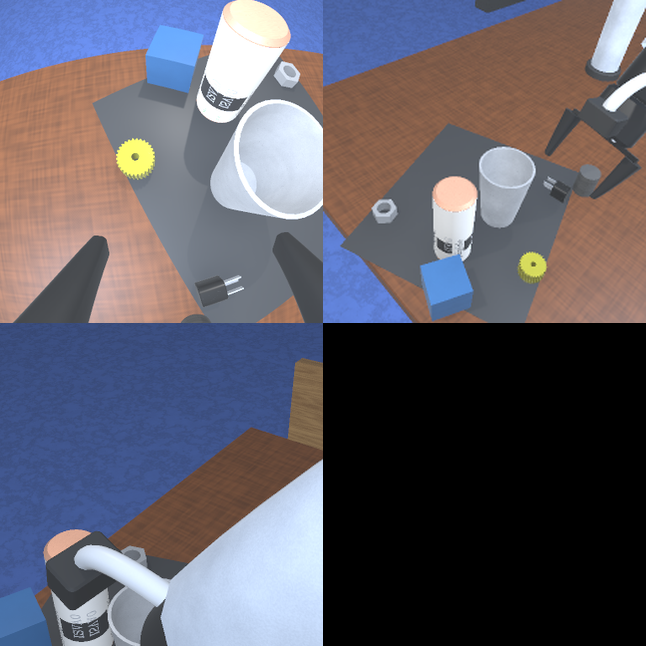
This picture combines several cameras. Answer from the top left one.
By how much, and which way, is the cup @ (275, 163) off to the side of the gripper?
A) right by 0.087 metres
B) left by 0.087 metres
A
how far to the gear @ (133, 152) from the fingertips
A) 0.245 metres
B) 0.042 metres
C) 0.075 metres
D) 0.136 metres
D
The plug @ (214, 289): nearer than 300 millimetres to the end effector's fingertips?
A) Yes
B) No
A
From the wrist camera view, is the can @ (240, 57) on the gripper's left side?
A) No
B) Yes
A
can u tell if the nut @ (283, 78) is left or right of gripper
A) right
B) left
A
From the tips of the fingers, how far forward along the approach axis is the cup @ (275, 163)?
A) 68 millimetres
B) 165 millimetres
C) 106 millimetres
C
